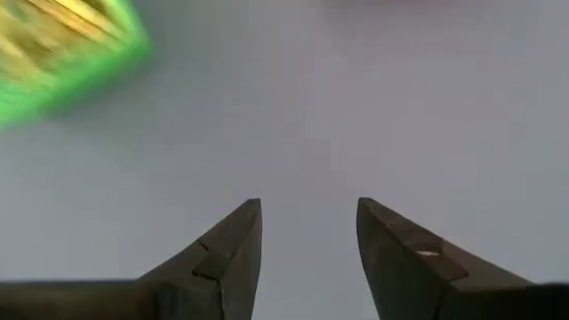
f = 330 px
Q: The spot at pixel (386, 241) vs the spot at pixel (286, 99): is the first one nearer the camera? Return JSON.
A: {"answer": true}
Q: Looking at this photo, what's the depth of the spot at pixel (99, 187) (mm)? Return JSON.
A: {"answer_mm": 218}
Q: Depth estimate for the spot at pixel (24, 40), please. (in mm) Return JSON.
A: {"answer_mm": 196}
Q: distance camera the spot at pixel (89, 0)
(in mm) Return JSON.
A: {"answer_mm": 192}
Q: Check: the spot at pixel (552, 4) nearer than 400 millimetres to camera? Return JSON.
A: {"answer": true}
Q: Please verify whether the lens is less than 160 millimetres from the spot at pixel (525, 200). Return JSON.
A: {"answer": false}
